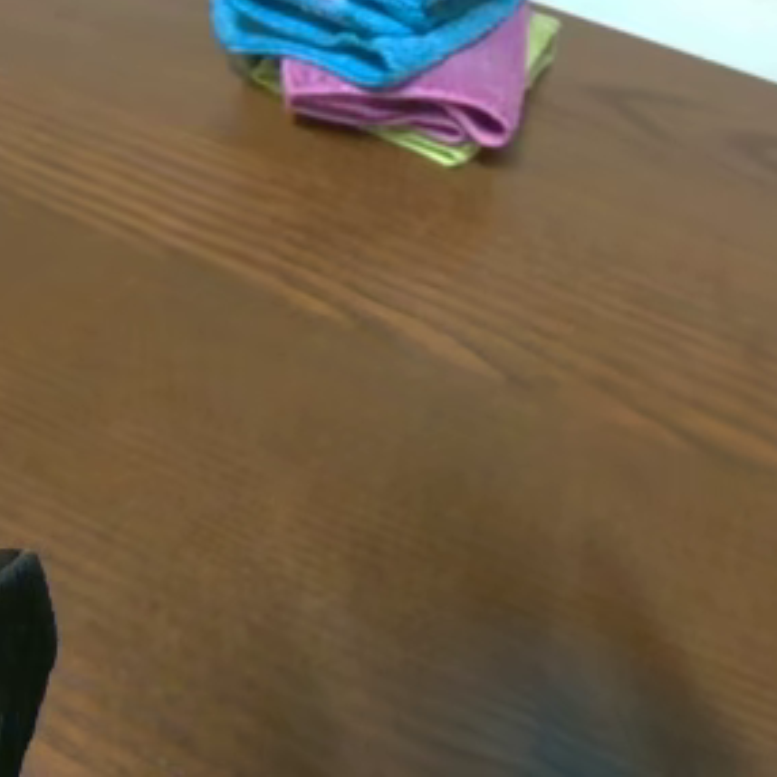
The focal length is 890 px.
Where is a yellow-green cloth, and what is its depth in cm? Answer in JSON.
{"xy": [446, 153], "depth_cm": 43.2}
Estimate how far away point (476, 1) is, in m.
0.43
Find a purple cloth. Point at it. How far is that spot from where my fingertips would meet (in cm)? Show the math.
Where the fingertips would meet: at (441, 602), depth ≈ 9.5 cm
Purple cloth: at (457, 101), depth ≈ 40.0 cm
Ahead = object depth − fingertip depth = 40.0 − 9.5 = 30.5 cm
Right of the fingertips ≈ 0.4 cm
Down from the fingertips ≈ -11.9 cm
Straight-line distance = √(ahead² + right² + down²) = √(30.5² + 0.4² + (-11.9)²) = 32.7 cm
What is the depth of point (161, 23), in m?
0.48
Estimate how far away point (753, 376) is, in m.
0.36
